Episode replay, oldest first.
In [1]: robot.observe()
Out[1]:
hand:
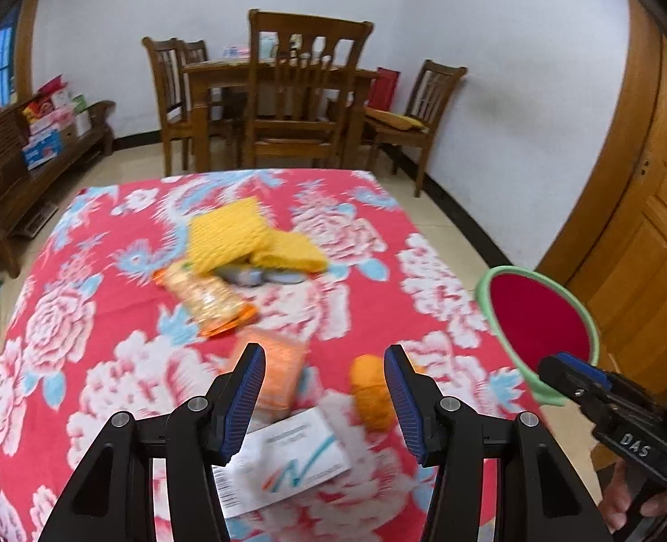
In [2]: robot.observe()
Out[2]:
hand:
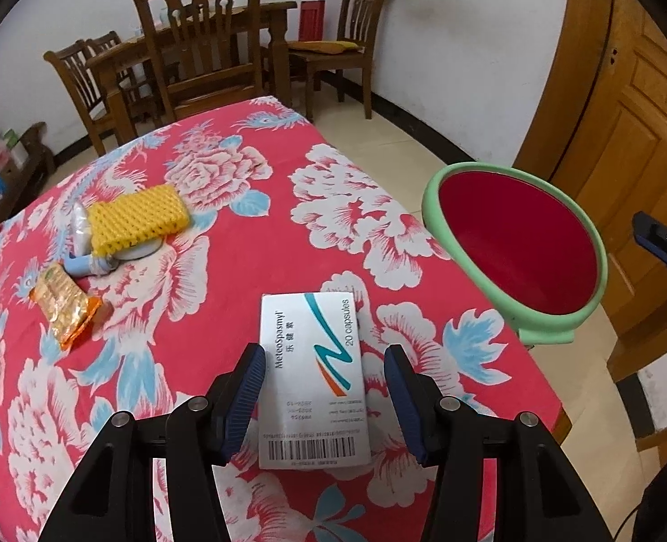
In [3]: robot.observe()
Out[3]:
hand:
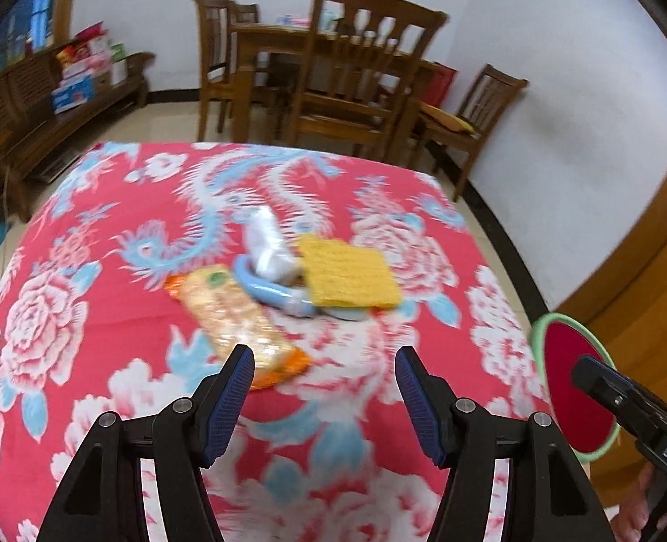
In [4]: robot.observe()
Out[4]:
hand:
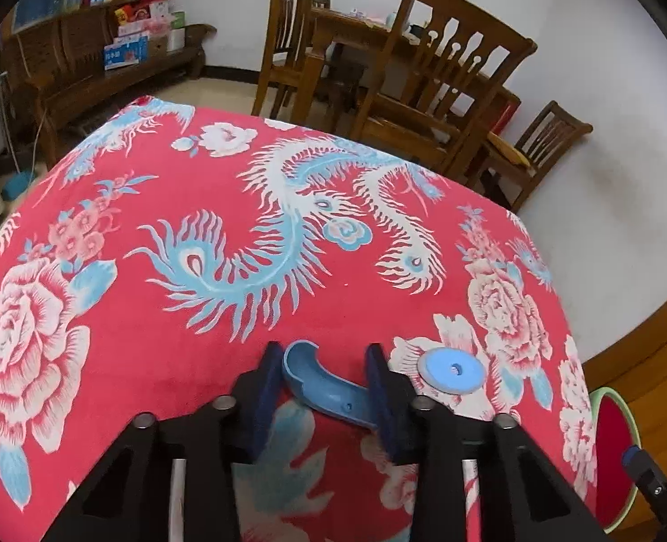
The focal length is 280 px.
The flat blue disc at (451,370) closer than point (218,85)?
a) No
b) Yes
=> b
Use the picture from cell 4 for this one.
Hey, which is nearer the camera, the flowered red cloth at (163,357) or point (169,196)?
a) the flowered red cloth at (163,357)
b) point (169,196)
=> a
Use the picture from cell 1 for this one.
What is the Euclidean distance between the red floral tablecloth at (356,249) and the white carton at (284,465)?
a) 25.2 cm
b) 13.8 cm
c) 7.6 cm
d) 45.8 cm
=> a
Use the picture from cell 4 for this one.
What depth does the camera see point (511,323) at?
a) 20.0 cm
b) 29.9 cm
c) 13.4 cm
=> a
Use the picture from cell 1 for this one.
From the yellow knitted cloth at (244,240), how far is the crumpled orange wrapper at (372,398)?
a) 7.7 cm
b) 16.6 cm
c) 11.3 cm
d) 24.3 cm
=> b
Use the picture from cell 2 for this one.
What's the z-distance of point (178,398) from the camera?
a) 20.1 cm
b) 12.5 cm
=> b
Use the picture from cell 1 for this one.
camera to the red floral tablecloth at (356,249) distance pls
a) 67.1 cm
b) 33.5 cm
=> b
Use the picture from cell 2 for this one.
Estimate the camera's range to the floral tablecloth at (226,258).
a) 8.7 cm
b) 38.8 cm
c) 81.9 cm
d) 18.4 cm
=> d
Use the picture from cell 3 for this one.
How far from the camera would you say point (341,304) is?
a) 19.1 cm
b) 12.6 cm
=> a
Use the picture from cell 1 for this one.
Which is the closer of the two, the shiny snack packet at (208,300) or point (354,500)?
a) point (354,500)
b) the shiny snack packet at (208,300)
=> a
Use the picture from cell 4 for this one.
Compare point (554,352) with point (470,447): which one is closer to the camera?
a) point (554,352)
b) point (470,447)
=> b
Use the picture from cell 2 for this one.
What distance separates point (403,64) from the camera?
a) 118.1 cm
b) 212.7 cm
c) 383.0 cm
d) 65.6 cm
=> a
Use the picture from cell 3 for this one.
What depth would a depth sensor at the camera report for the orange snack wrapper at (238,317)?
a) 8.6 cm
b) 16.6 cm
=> b
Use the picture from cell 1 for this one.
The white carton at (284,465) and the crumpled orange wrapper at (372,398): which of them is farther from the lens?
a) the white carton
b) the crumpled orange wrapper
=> b
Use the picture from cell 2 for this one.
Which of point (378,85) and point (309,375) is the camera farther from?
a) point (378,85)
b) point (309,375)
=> a
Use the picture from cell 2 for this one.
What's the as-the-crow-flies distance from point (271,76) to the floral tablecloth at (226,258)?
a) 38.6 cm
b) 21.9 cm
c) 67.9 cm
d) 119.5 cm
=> d
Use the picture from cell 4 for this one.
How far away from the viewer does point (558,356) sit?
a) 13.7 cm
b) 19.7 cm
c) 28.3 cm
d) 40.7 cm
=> b
